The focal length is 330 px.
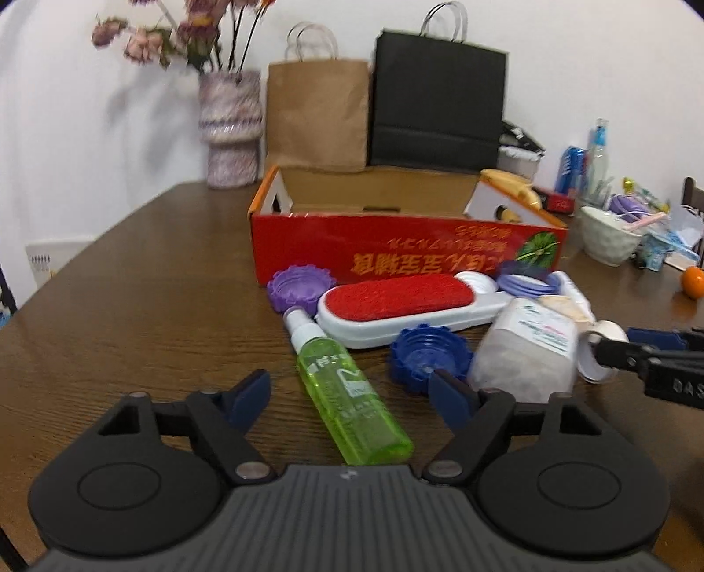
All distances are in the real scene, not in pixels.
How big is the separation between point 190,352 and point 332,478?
7.83 inches

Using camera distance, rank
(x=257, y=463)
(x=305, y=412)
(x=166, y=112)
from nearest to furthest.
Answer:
(x=257, y=463) → (x=305, y=412) → (x=166, y=112)

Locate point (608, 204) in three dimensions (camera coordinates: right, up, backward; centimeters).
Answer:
(58.4, 20.1, -55.2)

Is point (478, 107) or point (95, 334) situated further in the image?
point (478, 107)

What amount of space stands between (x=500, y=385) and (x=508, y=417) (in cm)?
11.4

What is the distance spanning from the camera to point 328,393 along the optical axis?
0.17 meters

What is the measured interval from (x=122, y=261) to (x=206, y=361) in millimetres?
232

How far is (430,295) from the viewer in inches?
9.67

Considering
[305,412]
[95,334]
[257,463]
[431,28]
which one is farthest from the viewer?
[431,28]

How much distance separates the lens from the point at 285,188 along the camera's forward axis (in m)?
0.47

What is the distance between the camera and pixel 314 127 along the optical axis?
22.93 inches

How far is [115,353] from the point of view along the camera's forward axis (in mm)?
207

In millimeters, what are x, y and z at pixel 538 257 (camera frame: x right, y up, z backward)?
(205, 39, -315)

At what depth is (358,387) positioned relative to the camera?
0.17 metres

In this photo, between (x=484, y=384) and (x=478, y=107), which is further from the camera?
(x=478, y=107)

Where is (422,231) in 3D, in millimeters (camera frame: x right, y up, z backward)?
(65, 55, -286)

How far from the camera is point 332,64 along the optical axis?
52.6 cm

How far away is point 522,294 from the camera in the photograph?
0.888ft

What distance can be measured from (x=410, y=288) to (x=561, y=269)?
0.891 ft

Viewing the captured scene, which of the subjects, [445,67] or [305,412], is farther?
[445,67]

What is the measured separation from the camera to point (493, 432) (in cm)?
7.4

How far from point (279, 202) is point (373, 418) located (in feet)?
1.02

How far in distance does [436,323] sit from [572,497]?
19.3cm
